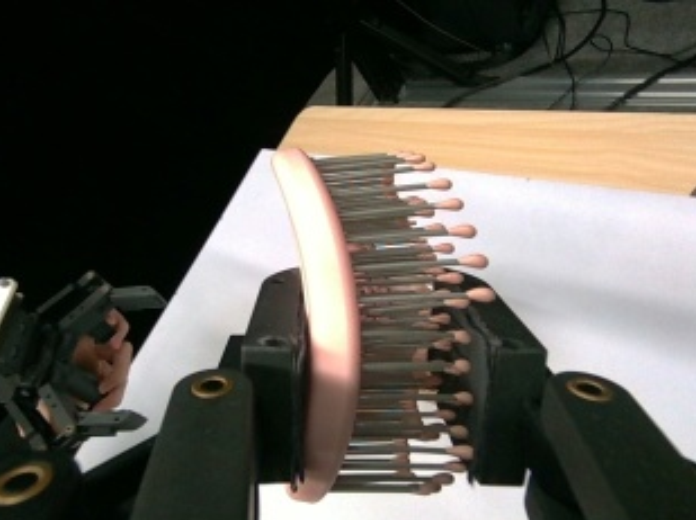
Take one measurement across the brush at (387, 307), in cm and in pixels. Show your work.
Real size ≈ 7.7 cm
Edges: (380, 153), (396, 491)
Size in pixels = √((396 − 380)² + (491 − 153)²) = 338 px
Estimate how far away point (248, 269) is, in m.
0.614
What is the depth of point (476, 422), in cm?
8.2
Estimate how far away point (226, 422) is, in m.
0.063
